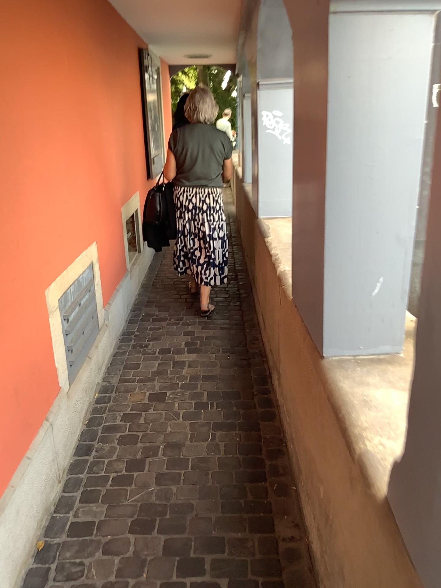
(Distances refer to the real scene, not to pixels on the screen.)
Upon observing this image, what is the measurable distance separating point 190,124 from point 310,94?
2.11 metres

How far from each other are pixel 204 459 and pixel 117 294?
5.32 ft

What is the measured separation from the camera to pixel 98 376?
2779 mm

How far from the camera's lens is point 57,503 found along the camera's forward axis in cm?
194

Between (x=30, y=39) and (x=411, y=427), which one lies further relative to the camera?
(x=30, y=39)

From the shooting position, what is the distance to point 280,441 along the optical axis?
7.48 ft

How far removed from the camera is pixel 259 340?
129 inches

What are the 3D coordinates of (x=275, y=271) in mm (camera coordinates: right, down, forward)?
(366, -108, 3191)

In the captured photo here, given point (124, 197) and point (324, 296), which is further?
point (124, 197)

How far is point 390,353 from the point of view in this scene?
1.46 m

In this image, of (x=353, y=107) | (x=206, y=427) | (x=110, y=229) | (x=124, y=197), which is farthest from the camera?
(x=124, y=197)

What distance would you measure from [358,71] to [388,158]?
0.77 ft

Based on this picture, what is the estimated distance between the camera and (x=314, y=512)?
5.40ft

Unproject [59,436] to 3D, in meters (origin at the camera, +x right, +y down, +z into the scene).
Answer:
(-0.65, 0.60, 1.98)

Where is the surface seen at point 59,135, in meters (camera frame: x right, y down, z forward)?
(-0.72, -0.68, 2.20)

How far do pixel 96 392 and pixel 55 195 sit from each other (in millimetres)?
1124

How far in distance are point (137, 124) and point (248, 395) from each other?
9.67ft

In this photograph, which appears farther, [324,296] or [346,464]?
[324,296]

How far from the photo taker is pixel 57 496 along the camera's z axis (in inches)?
77.2

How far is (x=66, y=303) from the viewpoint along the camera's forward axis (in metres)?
2.26

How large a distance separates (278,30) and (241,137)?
38.4 inches

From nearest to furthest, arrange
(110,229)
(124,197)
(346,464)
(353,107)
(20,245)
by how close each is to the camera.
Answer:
(346,464) < (353,107) < (20,245) < (110,229) < (124,197)

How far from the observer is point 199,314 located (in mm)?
3783
